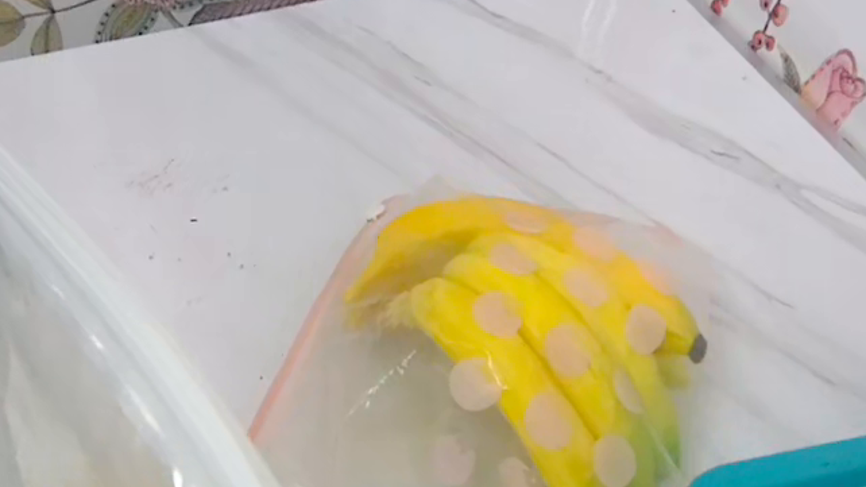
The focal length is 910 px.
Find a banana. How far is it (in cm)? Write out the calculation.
Pixel: (494, 267)
Edge pixels: (475, 242), (656, 483)
Size in the image = sqrt((656 - 475)**2 + (483 - 242)**2) = 301 px
Real size ~ 14.4 cm
Distance from the camera = focal length * real size / size in the image = 910 * 14.4 / 301 = 43.5 cm
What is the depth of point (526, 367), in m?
0.425
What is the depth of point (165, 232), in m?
0.592
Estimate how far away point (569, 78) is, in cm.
70.6
